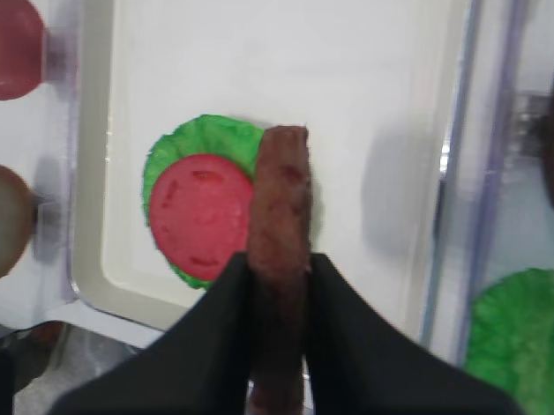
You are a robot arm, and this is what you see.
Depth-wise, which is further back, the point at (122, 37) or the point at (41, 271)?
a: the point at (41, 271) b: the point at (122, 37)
a: the point at (41, 271)
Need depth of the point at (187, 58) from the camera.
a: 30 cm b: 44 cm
a: 30 cm
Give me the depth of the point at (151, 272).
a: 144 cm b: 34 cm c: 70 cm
b: 34 cm
